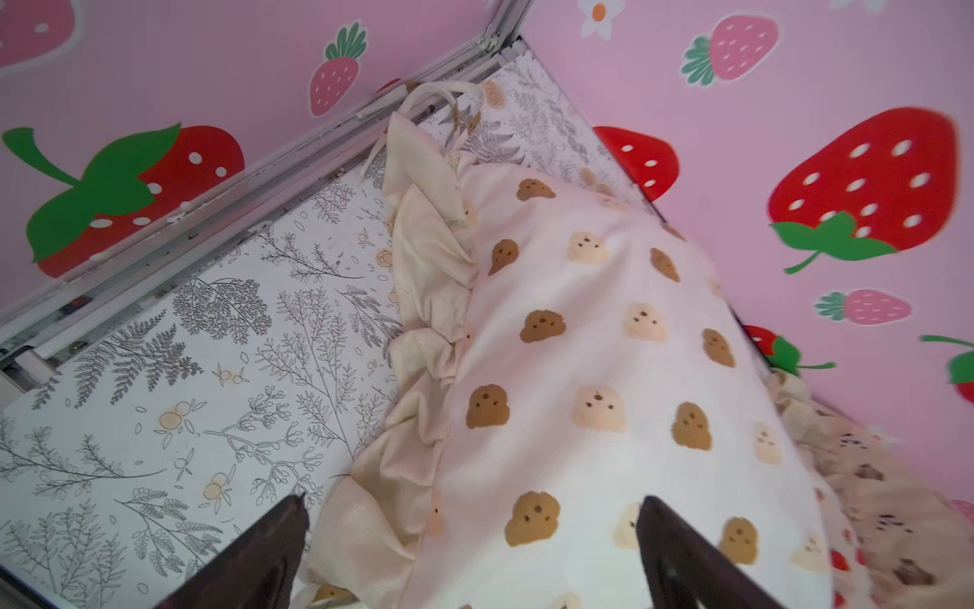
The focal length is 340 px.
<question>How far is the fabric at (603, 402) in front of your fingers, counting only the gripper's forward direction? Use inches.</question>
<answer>It's 5.2 in.</answer>
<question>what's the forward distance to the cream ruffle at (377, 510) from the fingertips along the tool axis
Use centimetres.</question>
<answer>Close to 10.5 cm.</answer>
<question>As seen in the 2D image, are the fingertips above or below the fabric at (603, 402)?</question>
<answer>In the 2D image, the fingertips are below the fabric at (603, 402).</answer>
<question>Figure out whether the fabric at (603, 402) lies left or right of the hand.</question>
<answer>Right, as far as I can tell.</answer>
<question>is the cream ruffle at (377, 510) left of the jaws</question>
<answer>Yes</answer>
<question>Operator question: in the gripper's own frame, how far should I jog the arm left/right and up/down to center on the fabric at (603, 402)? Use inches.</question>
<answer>You'd move 3.6 in right and 3.1 in down.</answer>
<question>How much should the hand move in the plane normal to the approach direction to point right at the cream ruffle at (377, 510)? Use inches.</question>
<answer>Go 3.0 in left and 6.0 in down.</answer>
